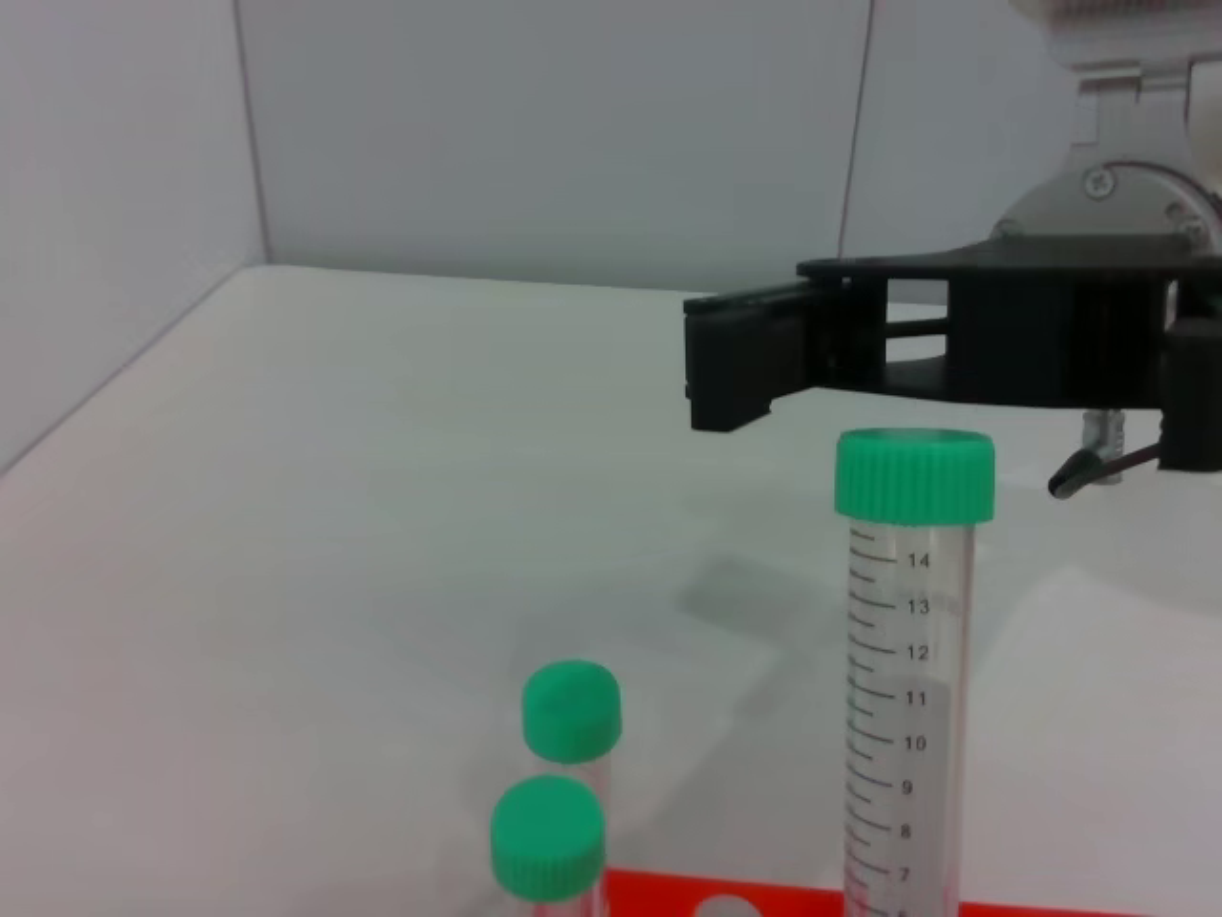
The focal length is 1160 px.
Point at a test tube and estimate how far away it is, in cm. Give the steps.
Position in the image: (548, 830)
Edges: (491, 846), (604, 846)
Size in the image = 604 − 491 = 113 px
Real size ≈ 2.0 cm
Depth = focal length × real size ÷ size in the image = 1160 × 2.0 ÷ 113 = 20.5 cm
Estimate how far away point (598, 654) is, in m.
0.431
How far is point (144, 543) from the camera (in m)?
0.480
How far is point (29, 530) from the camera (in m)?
0.485
